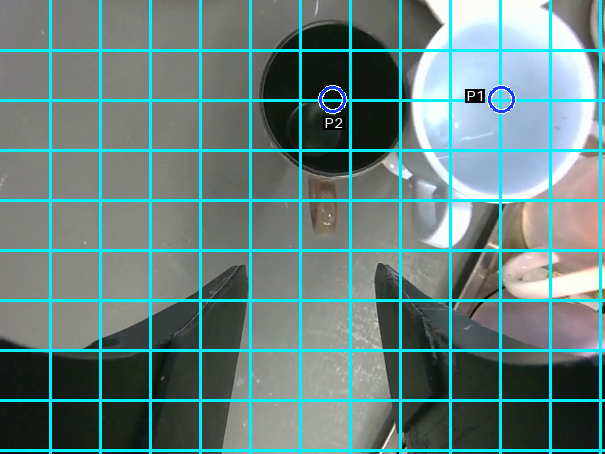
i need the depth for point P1 I'd estimate 19.3 cm.
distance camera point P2 Point P2 sits about 22.8 cm away.
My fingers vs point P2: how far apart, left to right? 1.3 cm right.
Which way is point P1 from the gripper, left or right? Right, judging by the image.
